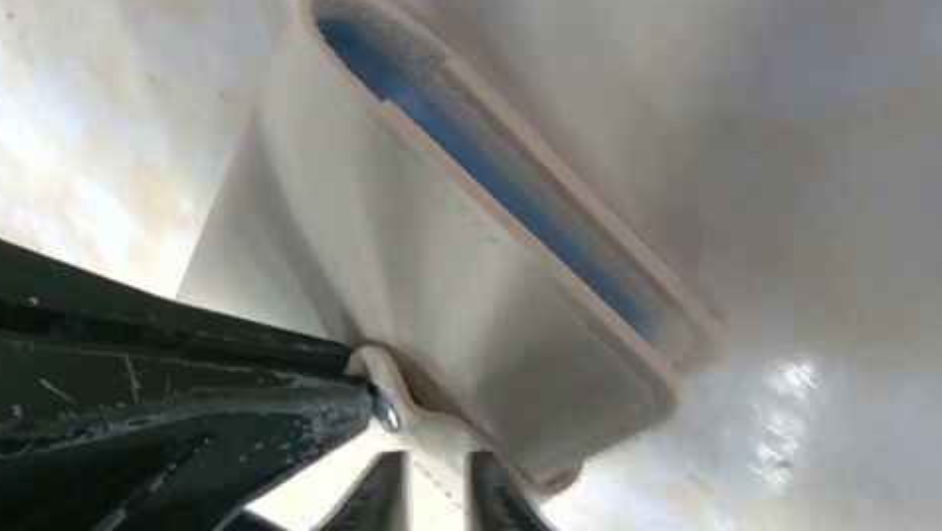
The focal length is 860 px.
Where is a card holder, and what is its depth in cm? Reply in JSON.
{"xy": [410, 236], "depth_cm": 12.6}
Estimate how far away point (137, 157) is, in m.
0.186
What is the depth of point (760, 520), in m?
0.144
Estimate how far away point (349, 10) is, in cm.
12.3
